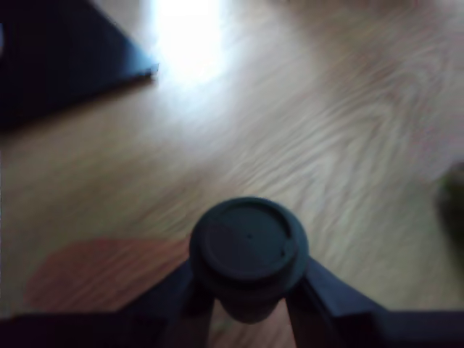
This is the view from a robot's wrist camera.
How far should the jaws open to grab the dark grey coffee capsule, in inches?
1.2 inches
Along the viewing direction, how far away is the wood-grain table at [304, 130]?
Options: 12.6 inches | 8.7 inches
8.7 inches
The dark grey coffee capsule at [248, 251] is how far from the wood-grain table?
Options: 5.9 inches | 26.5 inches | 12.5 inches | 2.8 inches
5.9 inches
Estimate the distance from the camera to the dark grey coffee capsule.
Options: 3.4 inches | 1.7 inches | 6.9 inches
3.4 inches
